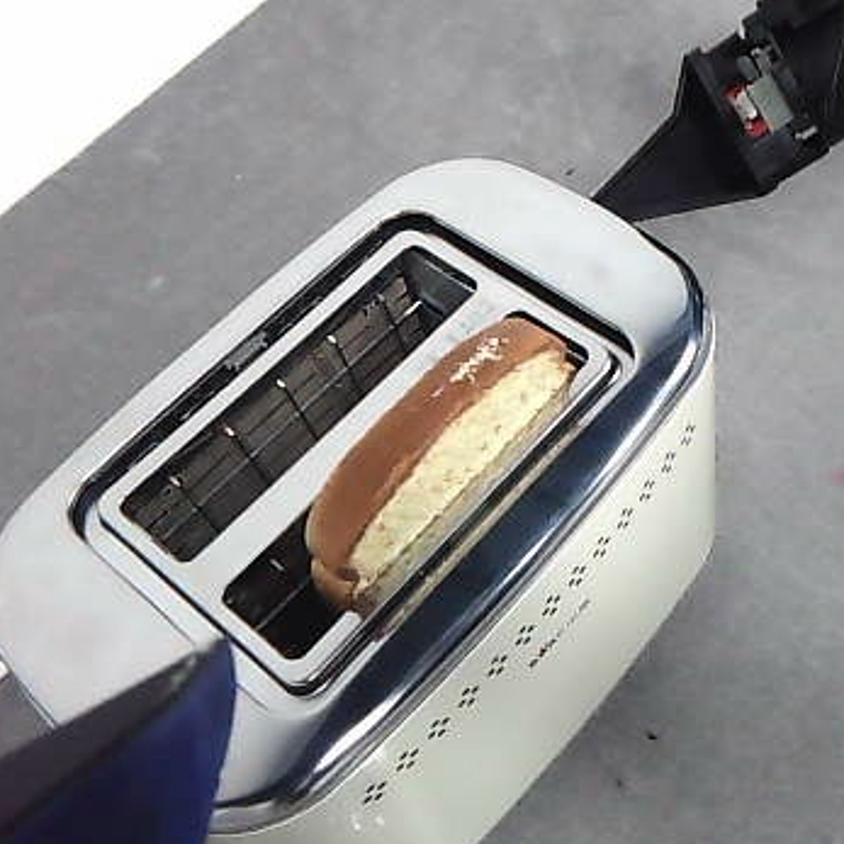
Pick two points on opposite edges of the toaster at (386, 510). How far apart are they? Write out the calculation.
Physical size ≈ 21.5 cm
Edges: (197, 341), (599, 701)
Apparent size = √((599 − 197)² + (701 − 341)²) = 540 px
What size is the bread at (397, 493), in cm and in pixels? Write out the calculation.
Physical size ≈ 10.1 cm
Edges: (315, 585), (544, 330)
Apparent size = √((544 − 315)² + (585 − 330)²) = 343 px
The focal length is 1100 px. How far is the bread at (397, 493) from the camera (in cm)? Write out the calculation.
Depth = focal length × physical size / apparent size = 1100 × 10.1 / 343 = 32.4 cm
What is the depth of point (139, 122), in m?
0.73
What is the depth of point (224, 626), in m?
0.34
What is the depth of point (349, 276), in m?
0.42
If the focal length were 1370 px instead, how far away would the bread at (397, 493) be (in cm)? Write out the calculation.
Depth = focal length × physical size / apparent size = 1370 × 10.1 / 343 = 40.3 cm
